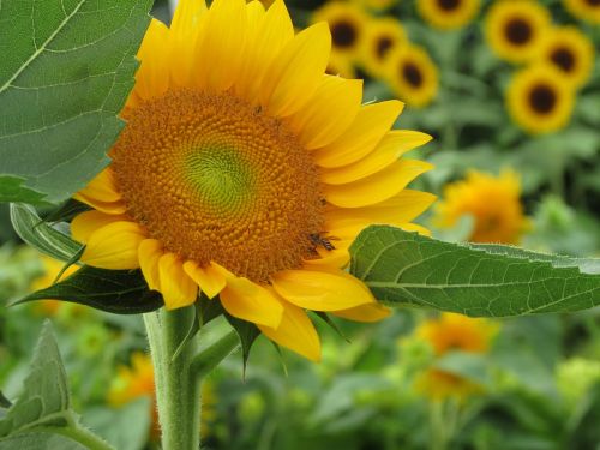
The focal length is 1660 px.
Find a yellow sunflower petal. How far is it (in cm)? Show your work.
Location: (377, 157)
Edge pixels: (327, 183), (424, 133)
Size in the image = √((424 − 327)² + (183 − 133)²) = 109 px
True size ≈ 4.9 cm
Distance = focal length × true size / size in the image = 1660 × 4.9 / 109 = 74.6 cm
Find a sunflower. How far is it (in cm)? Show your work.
Location: (485, 207)
Edge pixels: (443, 198), (528, 221)
Size in the image = √((528 − 443)² + (221 − 198)²) = 88 px
True size ≈ 9.2 cm
Distance = focal length × true size / size in the image = 1660 × 9.2 / 88 = 173.5 cm
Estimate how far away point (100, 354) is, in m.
1.472
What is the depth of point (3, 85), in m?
0.666
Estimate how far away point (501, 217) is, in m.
1.717
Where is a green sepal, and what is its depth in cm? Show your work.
Location: (103, 291)
Edge pixels: (13, 303), (161, 295)
Size in the image = √((161 − 13)² + (303 − 295)²) = 148 px
True size ≈ 6.1 cm
Distance = focal length × true size / size in the image = 1660 × 6.1 / 148 = 68.4 cm
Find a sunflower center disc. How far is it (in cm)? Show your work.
Location: (219, 181)
Edge pixels: (127, 124), (312, 244)
Size in the image = √((312 − 127)² + (244 − 124)²) = 221 px
True size ≈ 9.9 cm
Distance = focal length × true size / size in the image = 1660 × 9.9 / 221 = 74.4 cm
